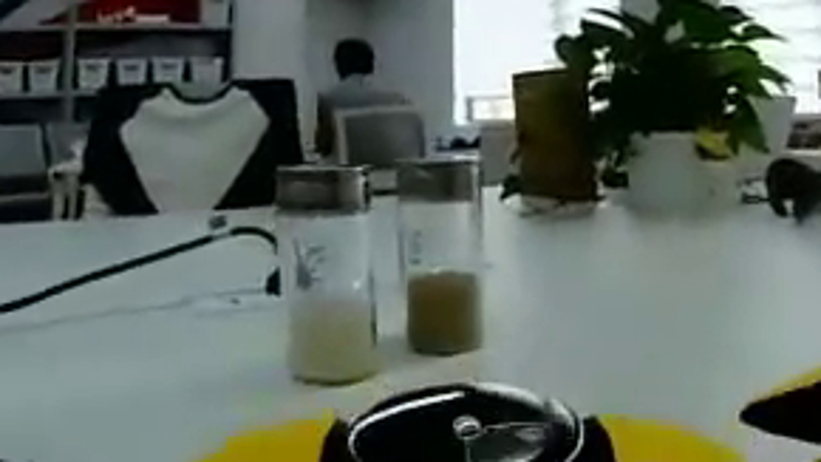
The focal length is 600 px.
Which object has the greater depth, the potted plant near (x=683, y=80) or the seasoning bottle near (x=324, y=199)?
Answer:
The potted plant
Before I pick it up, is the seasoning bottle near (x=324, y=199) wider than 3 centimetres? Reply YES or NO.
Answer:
YES
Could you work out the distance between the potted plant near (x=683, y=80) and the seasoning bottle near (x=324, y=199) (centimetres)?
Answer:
Approximately 72.3 centimetres
